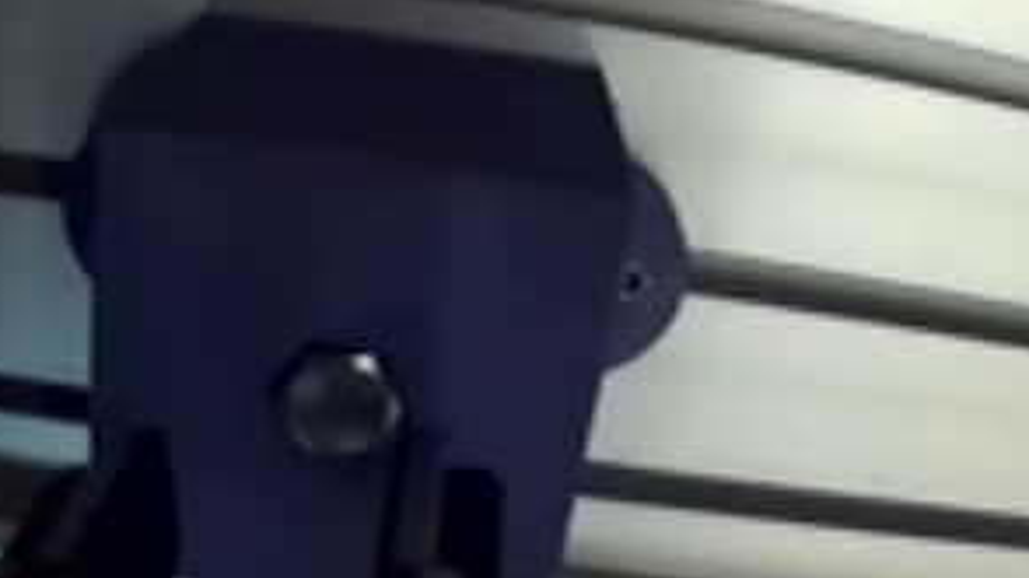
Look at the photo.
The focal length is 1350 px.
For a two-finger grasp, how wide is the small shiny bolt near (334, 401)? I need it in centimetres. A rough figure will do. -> 2 centimeters.
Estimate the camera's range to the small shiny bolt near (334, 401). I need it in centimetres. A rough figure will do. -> 19 centimeters.
